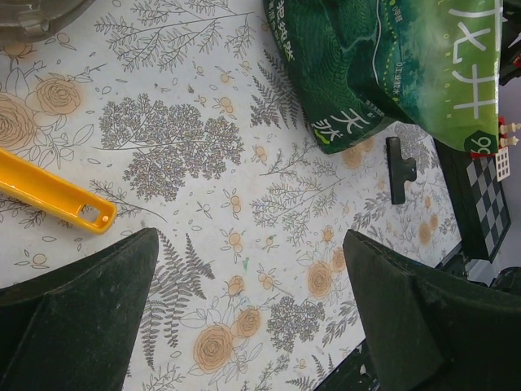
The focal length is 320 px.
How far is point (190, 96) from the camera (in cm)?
28.9
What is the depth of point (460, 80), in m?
0.26
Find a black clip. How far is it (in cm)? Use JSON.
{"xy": [402, 170], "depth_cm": 47.6}
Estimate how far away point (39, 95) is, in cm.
21.9
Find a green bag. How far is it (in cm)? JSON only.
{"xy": [371, 64], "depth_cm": 27.4}
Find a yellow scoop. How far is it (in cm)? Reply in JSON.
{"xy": [24, 181], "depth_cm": 19.9}
